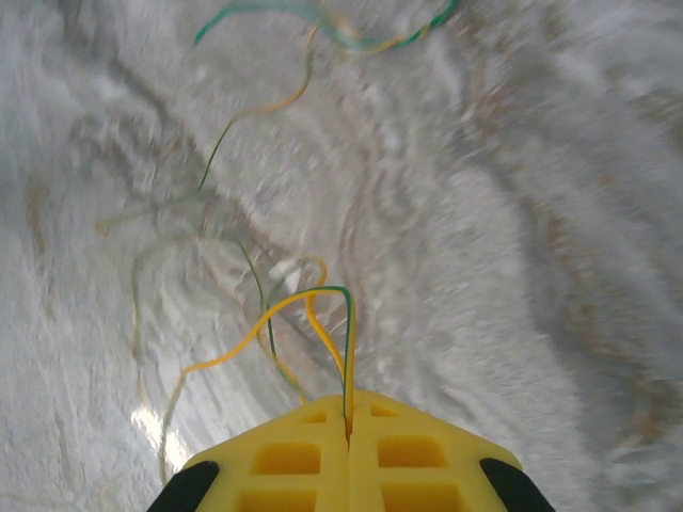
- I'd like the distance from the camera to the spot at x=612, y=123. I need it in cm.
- 24.0 centimeters
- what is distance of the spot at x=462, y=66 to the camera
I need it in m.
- 0.272 meters
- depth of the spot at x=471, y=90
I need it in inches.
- 10.4 inches
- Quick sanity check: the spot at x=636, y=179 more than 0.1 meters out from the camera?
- yes
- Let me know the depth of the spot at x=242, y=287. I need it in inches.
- 10.0 inches
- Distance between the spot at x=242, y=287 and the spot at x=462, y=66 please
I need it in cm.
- 20.1 centimeters
